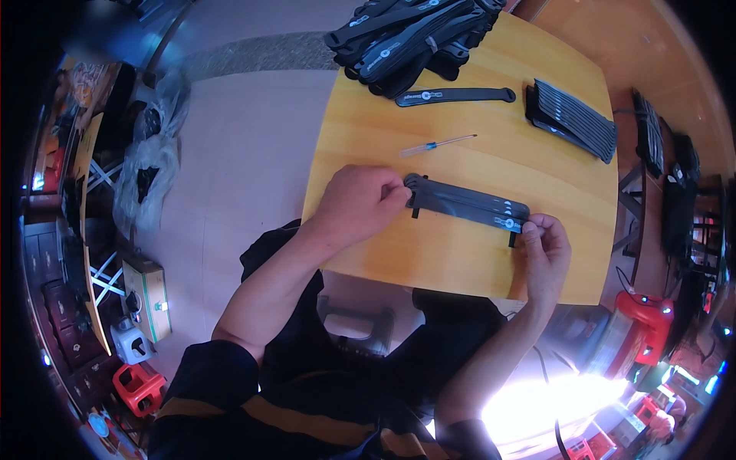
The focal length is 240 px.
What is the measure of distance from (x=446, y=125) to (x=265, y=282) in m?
0.322

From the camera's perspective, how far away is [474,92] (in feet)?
0.994

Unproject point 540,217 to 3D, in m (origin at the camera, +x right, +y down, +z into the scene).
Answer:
(0.225, -0.020, 0.288)

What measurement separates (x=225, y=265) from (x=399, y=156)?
2.930 feet

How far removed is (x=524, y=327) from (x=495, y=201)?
187 millimetres

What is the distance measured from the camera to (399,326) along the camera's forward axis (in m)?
0.790

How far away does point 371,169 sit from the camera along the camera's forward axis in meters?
0.252

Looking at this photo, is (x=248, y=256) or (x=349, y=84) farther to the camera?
(x=248, y=256)

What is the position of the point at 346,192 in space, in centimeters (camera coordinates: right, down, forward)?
(-4.0, -4.0, 24.2)

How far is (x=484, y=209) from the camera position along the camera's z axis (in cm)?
31.9

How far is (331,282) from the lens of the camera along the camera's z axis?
832 millimetres

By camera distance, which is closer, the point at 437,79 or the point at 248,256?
the point at 437,79

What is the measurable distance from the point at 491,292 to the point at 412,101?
0.311 meters

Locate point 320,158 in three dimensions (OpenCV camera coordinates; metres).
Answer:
(-0.090, -0.102, 0.315)

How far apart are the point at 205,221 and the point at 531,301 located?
3.789 feet

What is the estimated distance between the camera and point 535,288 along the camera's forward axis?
257 millimetres

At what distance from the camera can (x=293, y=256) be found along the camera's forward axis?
251mm

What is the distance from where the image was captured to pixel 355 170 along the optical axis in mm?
250

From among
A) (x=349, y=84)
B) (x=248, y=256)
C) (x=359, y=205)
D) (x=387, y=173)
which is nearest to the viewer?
(x=359, y=205)

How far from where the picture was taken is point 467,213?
0.321m

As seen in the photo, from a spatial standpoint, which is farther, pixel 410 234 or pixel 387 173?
pixel 410 234

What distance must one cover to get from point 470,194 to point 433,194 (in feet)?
0.180

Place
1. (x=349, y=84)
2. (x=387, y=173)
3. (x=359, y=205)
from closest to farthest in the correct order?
(x=359, y=205) → (x=387, y=173) → (x=349, y=84)
